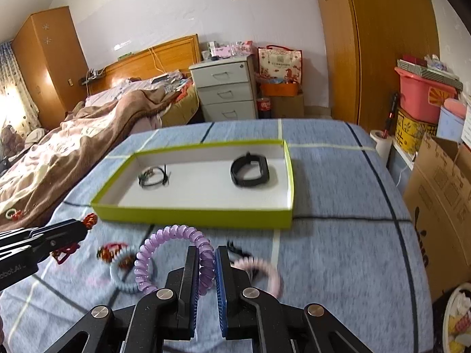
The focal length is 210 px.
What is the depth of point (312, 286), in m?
0.160
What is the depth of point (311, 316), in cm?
6.2
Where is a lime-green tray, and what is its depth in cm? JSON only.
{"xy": [230, 210], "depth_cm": 21.2}
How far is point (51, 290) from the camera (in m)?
0.211
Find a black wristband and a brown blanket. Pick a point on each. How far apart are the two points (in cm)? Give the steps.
Black wristband: pixel (247, 159), depth ≈ 30.8 cm
Brown blanket: pixel (38, 181), depth ≈ 65.1 cm
Offset across the image ≈ 73.6 cm
Depth offset = 65.1 − 30.8 = 34.3 cm
Total distance = √(offset across the image² + depth offset²) = √(73.6² + 34.3²) = 81.2 cm
